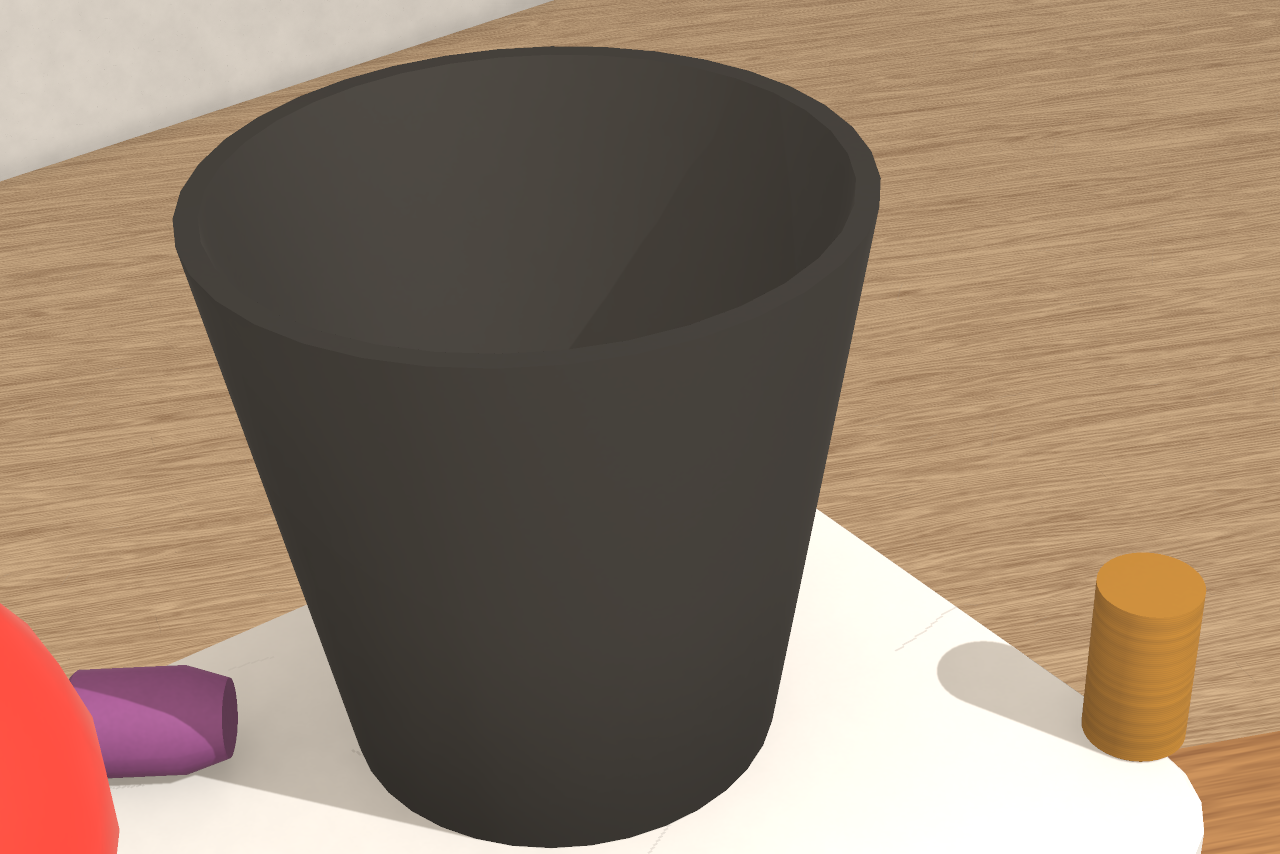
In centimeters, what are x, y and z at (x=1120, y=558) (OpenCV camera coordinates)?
(6.5, 1.8, 28.0)

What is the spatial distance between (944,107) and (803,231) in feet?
10.271

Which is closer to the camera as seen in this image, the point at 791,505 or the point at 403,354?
the point at 403,354

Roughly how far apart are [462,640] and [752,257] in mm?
71

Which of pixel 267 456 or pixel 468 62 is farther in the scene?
pixel 468 62

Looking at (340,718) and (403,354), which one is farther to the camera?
(340,718)

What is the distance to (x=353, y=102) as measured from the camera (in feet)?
0.922

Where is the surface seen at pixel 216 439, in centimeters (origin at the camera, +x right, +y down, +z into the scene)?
(-52.8, 1.6, 258.7)

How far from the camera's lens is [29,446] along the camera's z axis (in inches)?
101.91

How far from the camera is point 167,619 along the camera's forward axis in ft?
7.497

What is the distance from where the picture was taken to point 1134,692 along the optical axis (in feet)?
0.908

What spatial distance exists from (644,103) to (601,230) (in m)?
0.020

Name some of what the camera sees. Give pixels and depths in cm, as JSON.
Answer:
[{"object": "cap", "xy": [1142, 655], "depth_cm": 27.3}]

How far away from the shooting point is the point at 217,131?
3352 mm

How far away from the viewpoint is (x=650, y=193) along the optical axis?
292 millimetres

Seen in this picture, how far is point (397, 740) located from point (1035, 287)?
263.6 centimetres

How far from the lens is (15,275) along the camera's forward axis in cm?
296.6

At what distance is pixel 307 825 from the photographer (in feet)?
0.914
